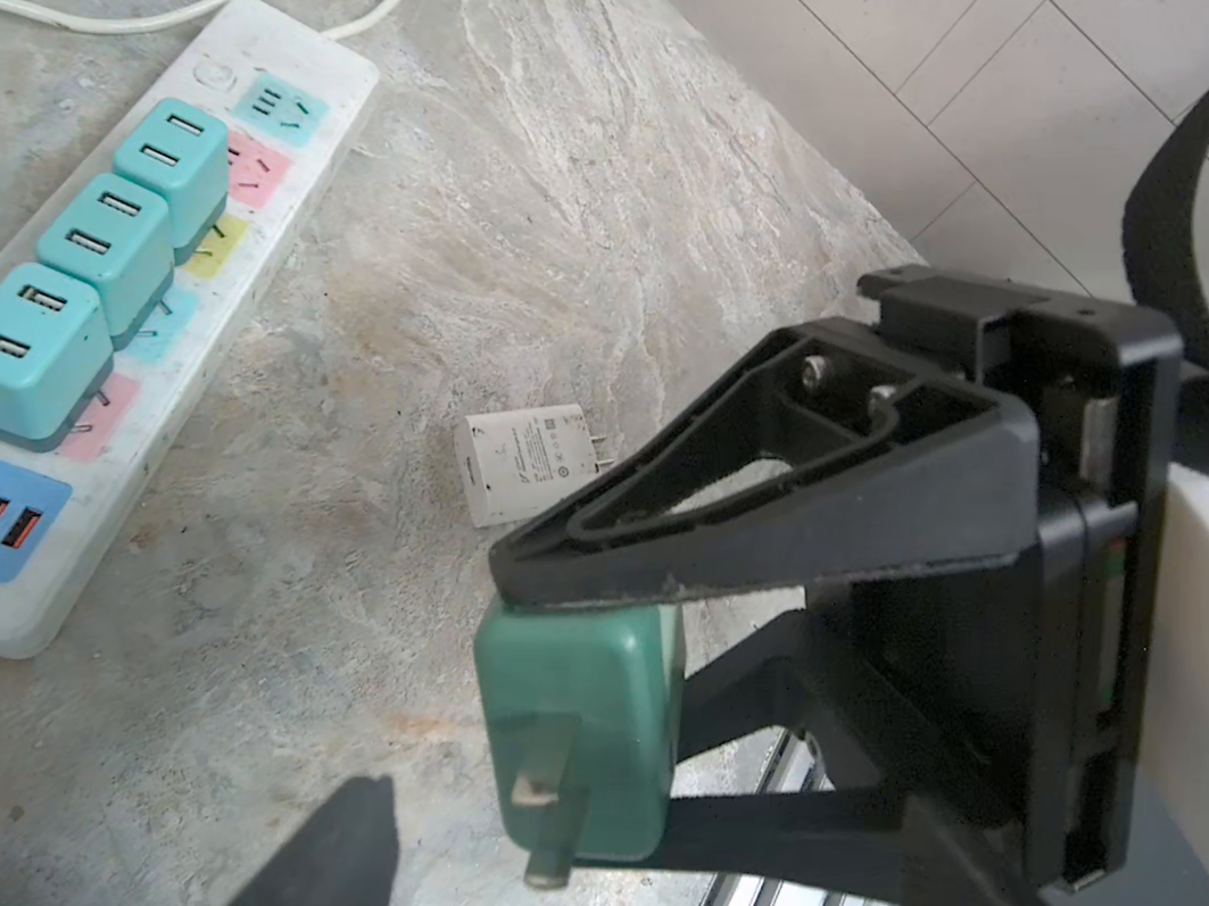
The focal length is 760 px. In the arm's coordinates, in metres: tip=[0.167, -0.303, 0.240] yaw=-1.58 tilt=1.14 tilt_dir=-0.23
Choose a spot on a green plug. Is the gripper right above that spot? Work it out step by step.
Green plug: pixel (582, 713)
Going straight down, the gripper lands at: (554, 829)
Error right in the picture ~ 0.001 m
Error up in the picture ~ 0.015 m
Picture right, in the arm's axes = (cos(yaw), sin(yaw)) = (cos(-1.58), sin(-1.58)) = (-0.009, -1.000)
Picture up, in the arm's axes = (-sin(yaw), cos(yaw)) = (1.000, -0.009)
Move = error right * picture right + error up * picture up = 0.001 * (-0.009, -1.000) + 0.015 * (1.000, -0.009) = (0.015, -0.001) m
Target = tip + move = (0.167, -0.303) + (0.015, -0.001) = (0.182, -0.304) m
Distance to move = sqrt(0.015**2 + (-0.001)**2) = 0.015 m
Lined up (within 0.02 m)? 0.015 < 0.02, so yes
